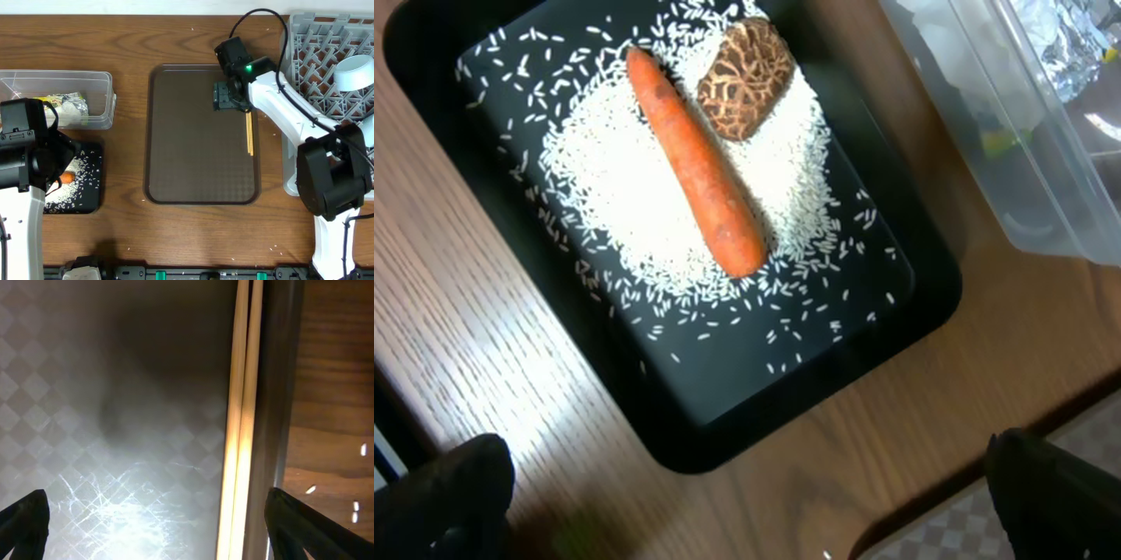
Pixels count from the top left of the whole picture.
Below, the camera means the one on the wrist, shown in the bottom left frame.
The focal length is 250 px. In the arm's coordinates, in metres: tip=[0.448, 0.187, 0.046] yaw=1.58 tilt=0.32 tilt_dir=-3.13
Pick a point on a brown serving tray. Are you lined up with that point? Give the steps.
Brown serving tray: at (67, 397)
Going straight down, the gripper lands at: (159, 467)
Gap right in the picture: about -0.053 m
Gap up in the picture: about 0.041 m
Picture right, in the arm's axes = (cos(yaw), sin(yaw)) = (cos(1.58), sin(1.58)) = (-0.009, 1.000)
Picture up, in the arm's axes = (-sin(yaw), cos(yaw)) = (-1.000, -0.009)
Move = gap right * picture right + gap up * picture up = -0.053 * (-0.009, 1.000) + 0.041 * (-1.000, -0.009) = (-0.041, -0.053) m
New position = tip + move = (0.448, 0.187) + (-0.041, -0.053) = (0.407, 0.134) m
Distance to move = sqrt((-0.041)^2 + (-0.053)^2) = 0.067 m
Lined up (within 0.02 m)? 0.067 >= 0.02, so no
